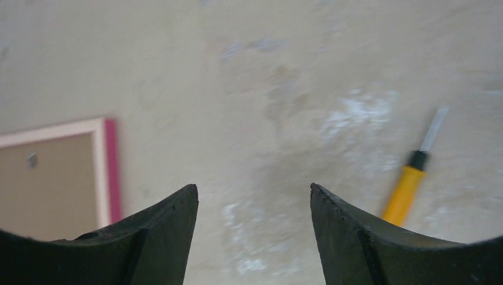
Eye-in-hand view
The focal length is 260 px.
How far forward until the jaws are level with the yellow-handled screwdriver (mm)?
Approx. 48 mm
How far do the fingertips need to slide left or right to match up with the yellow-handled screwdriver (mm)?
Right: 135 mm
